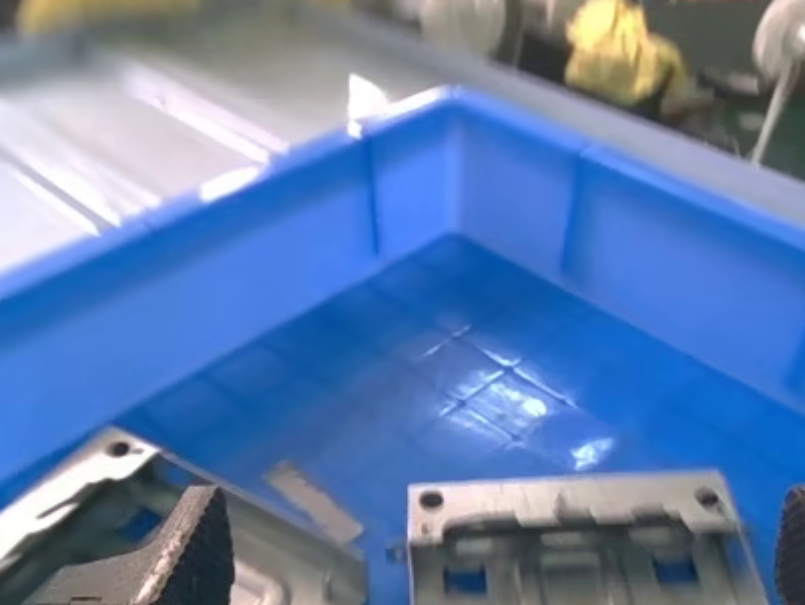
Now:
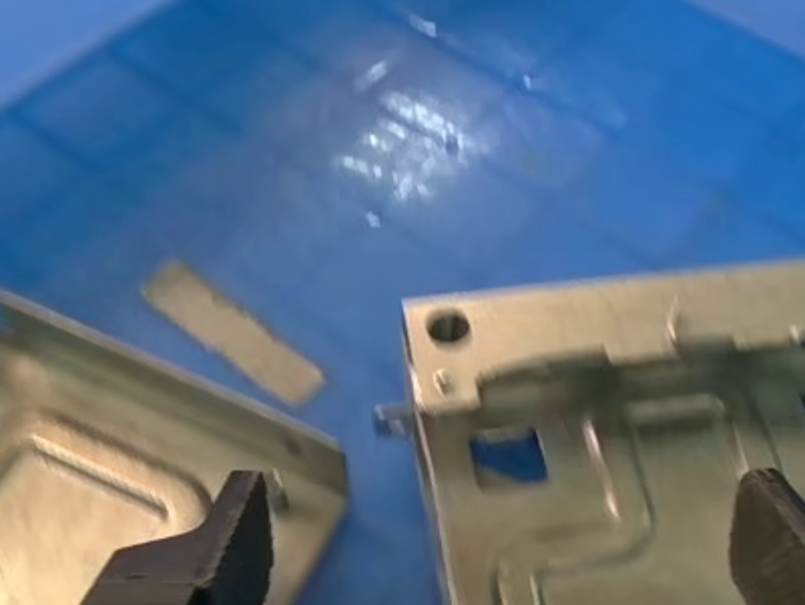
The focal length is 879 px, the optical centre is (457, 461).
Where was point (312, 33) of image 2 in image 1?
[385, 333]
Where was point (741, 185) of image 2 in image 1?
[641, 433]
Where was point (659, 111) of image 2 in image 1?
[595, 387]
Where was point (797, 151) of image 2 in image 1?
[682, 414]
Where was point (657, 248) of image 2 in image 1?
[580, 467]
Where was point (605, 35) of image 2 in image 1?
[567, 340]
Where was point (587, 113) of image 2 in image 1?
[549, 386]
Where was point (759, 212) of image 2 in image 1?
[650, 449]
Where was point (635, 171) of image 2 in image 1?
[574, 422]
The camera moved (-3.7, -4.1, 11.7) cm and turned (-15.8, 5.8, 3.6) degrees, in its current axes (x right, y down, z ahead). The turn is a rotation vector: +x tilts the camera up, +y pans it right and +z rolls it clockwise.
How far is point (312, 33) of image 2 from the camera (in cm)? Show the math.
In image 1: (385, 333)
Lens distortion: small
Without the rotation = (385, 333) rotated by (15.8, -5.8, -3.6) degrees = (267, 72)
Parallax in x = 267 - 312 = -45 px
Pixels from centre = 267 - 457 = -190 px
Depth = (focal length · move right - pixels from centre · move ahead) / parallax = (879 · (-3.7) - (-190) · 11.7) / (-45) = (-3252.3 - (-2223)) / (-45) = -1029.3 / (-45) = 22.9 cm
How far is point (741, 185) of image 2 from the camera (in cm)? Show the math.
In image 1: (641, 433)
Lens distortion: small
Without the rotation = (641, 433) rotated by (15.8, -5.8, -3.6) degrees = (546, 175)
Parallax in x = 546 - 741 = -195 px
Pixels from centre = 546 - 457 = 89 px
Depth = (focal length · move right - pixels from centre · move ahead) / parallax = (879 · (-3.7) - 89 · 11.7) / (-195) = (-3252.3 - 1041.3) / (-195) = -4293.6 / (-195) = 22.0 cm
